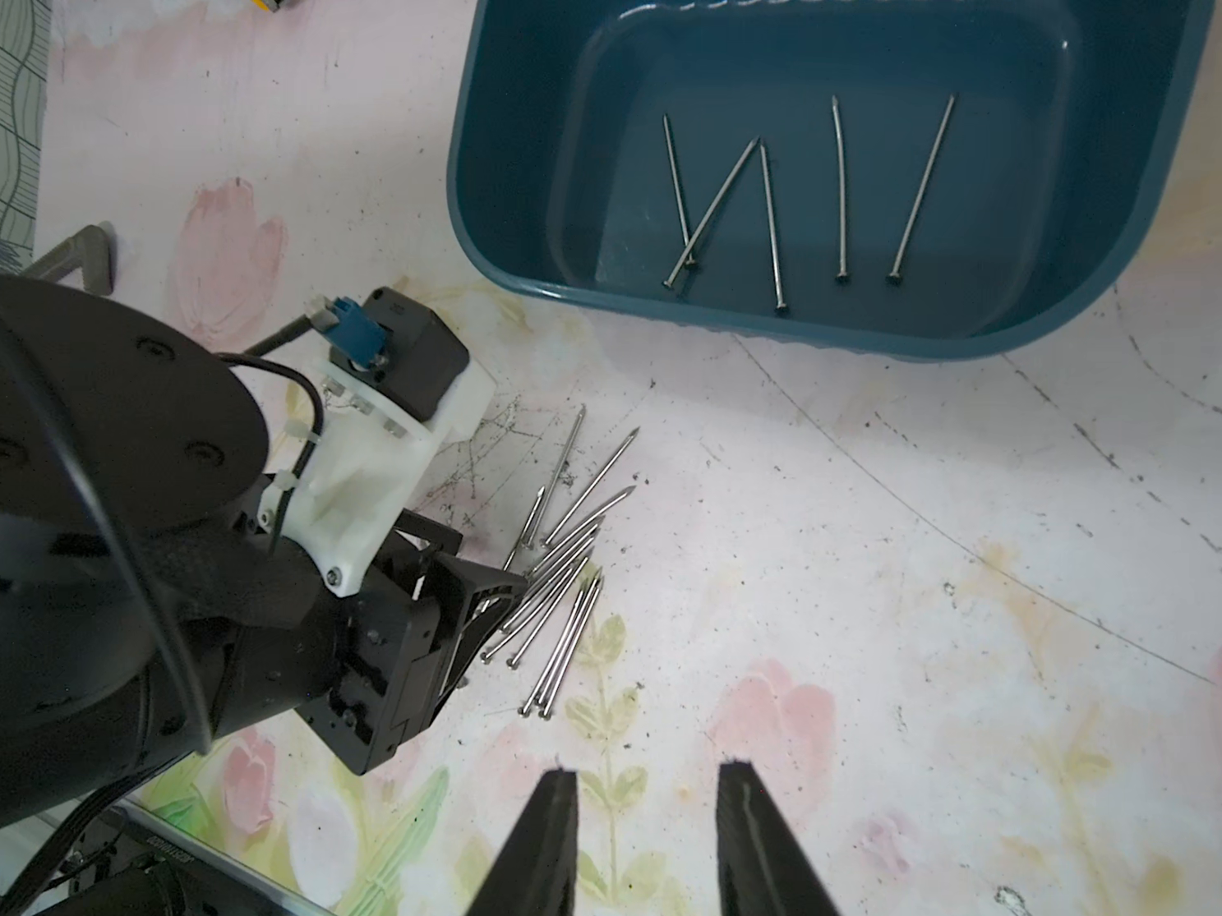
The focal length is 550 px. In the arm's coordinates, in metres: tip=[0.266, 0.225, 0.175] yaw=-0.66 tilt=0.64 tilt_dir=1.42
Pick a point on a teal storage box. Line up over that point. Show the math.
Teal storage box: at (509, 170)
Going straight down, the gripper lands at: (768, 634)
Error right in the picture ≈ -0.110 m
Error up in the picture ≈ 0.198 m
Picture right, in the arm's axes = (cos(yaw), sin(yaw)) = (cos(-0.66), sin(-0.66)) = (0.790, -0.613)
Picture up, in the arm's axes = (-sin(yaw), cos(yaw)) = (0.613, 0.790)
Move = error right · picture right + error up · picture up = -0.110 · (0.790, -0.613) + 0.198 · (0.613, 0.790) = (0.034, 0.224) m
Goal = tip + move = (0.266, 0.225) + (0.034, 0.224) = (0.300, 0.449) m
Length of the move = √(0.034² + 0.224²) = 0.227 m
Lined up before moving (within 0.02 m)? 0.227 ≥ 0.02, so no
